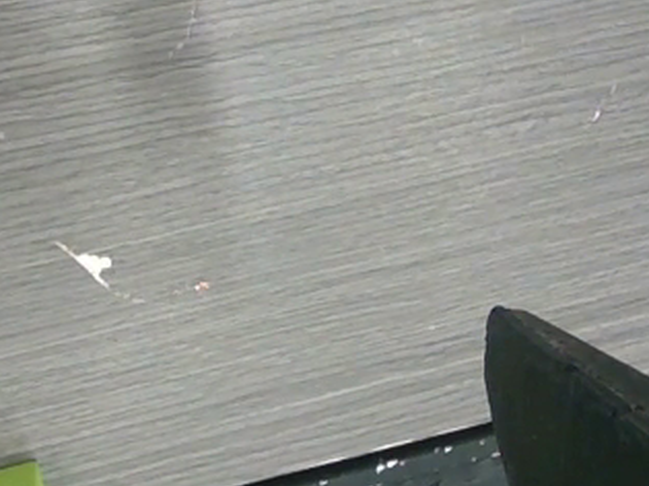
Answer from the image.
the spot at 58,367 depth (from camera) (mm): 306
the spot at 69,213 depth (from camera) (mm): 291
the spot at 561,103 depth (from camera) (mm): 334
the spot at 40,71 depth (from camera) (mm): 274
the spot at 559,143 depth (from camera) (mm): 339
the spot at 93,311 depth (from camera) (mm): 304
